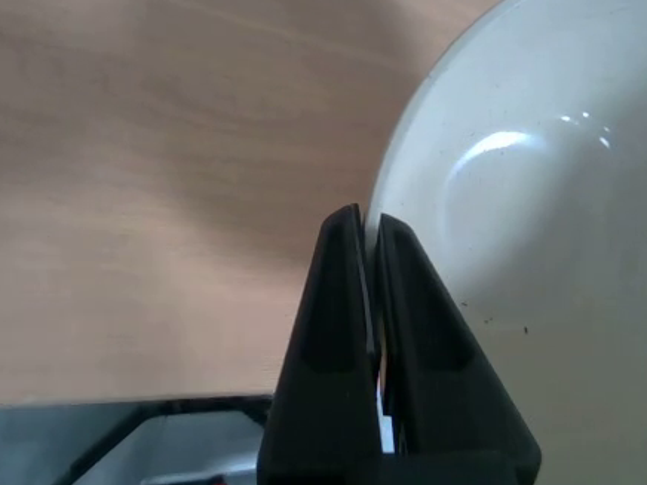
Prompt: Which is nearer to the camera, would you say: the surface at (196, 117) or the surface at (49, 312)?
Options: the surface at (196, 117) | the surface at (49, 312)
Response: the surface at (49, 312)

Prompt: Does the surface at (339, 162) appear deeper in the image than the surface at (539, 100)?
Options: Yes | No
Response: Yes

Prompt: How much more depth does the surface at (264, 137) have than the surface at (83, 324)?
Options: 0.019 m | 0.066 m | 0.035 m
Response: 0.035 m

Prompt: is the camera less than 0.3 m away from the surface at (536, 306)
Options: No | Yes
Response: Yes

